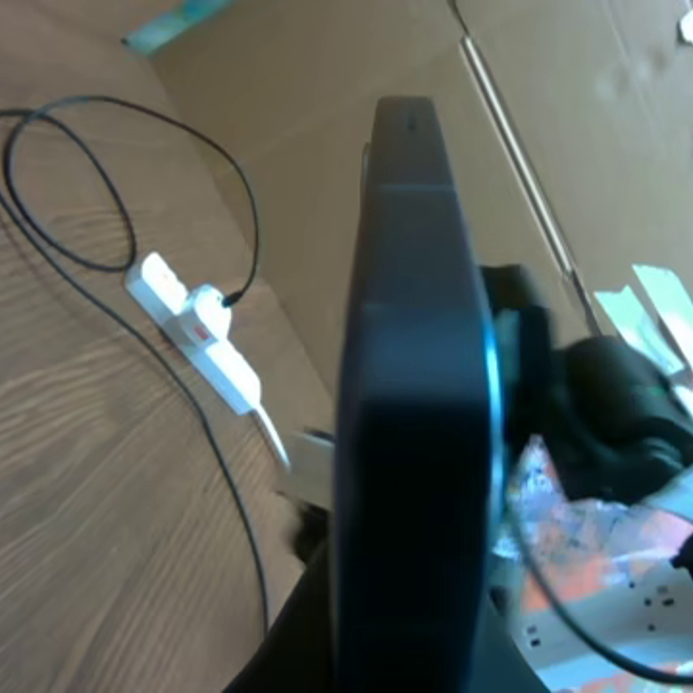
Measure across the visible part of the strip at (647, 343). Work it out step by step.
Actual size ≈ 16.2 cm
Opposite edges: (613, 293), (669, 374)
Size in pixels = √((669 − 613)² + (374 − 293)²) = 98 px
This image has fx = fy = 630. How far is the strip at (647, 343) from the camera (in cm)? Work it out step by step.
Distance from the camera = focal length × actual size / size in pixels = 630 × 16.2 / 98 = 104.1 cm
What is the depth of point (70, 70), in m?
0.71
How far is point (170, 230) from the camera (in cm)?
77.2
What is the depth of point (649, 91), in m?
0.90
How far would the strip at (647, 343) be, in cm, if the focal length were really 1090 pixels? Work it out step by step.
Distance from the camera = focal length × actual size / size in pixels = 1090 × 16.2 / 98 = 180.2 cm
